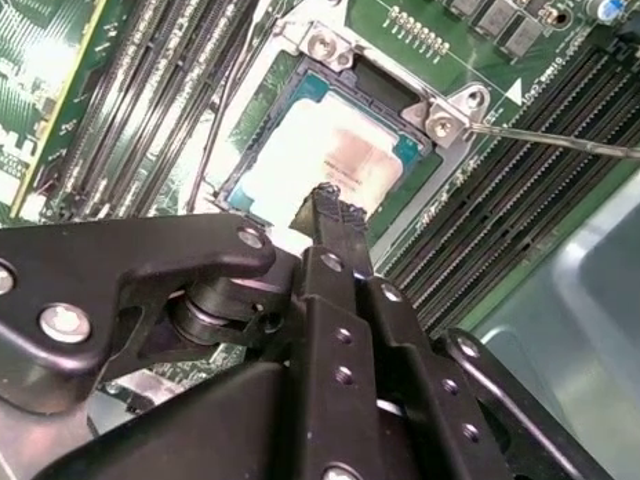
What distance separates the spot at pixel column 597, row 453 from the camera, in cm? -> 15.5 cm
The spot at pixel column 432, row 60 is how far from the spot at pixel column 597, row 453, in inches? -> 4.9 in
